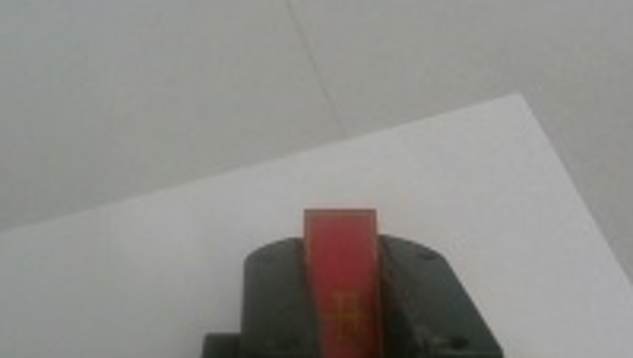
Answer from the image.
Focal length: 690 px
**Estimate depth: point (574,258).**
Its depth is about 14.5 cm.

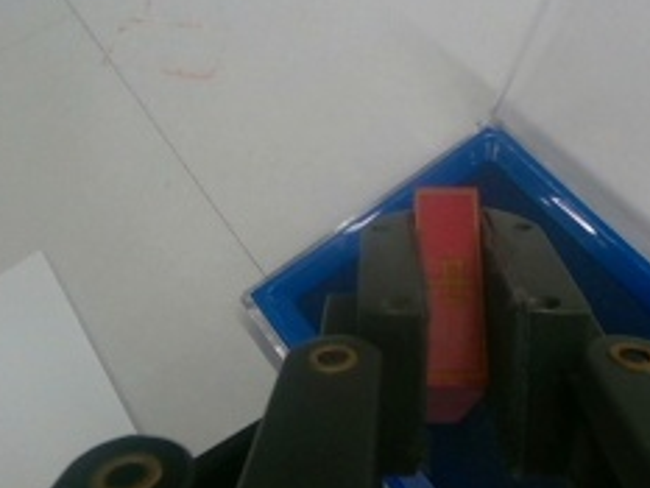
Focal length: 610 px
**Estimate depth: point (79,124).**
Its depth is about 21.3 cm.

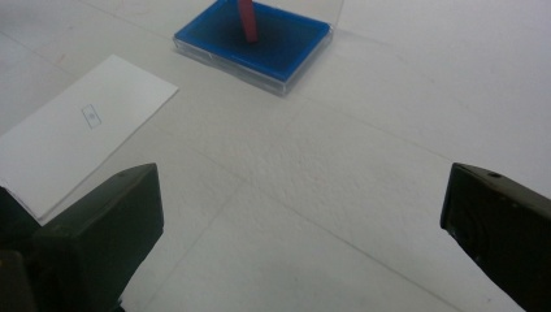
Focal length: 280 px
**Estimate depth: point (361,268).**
Its depth is about 17.0 cm.

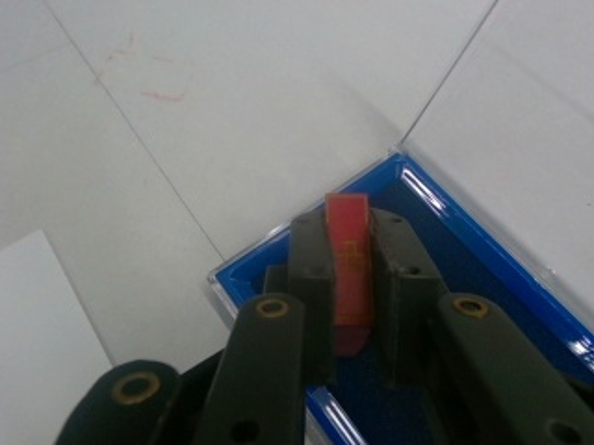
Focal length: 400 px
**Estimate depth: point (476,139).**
Its depth is about 17.4 cm.

